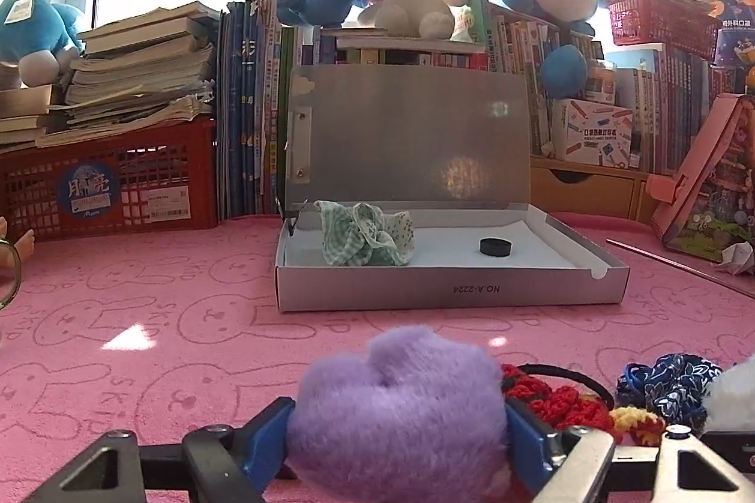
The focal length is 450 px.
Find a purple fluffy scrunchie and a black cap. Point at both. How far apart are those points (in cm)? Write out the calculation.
Purple fluffy scrunchie: pixel (394, 405), depth ~ 12.2 cm
Black cap: pixel (496, 247), depth ~ 45.8 cm
Offset in the image plane ~ 13.3 cm
Depth offset = 45.8 - 12.2 = 33.6 cm
Straight-line distance = sqrt(offset in the image plane**2 + depth offset**2) = sqrt(13.3**2 + 33.6**2) = 36.1 cm
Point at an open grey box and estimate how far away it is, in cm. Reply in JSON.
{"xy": [448, 291], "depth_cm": 33.7}
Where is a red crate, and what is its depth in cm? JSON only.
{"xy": [100, 189], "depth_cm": 48.9}
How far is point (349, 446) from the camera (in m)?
0.115
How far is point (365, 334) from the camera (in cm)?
30.3
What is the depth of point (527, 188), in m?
0.560
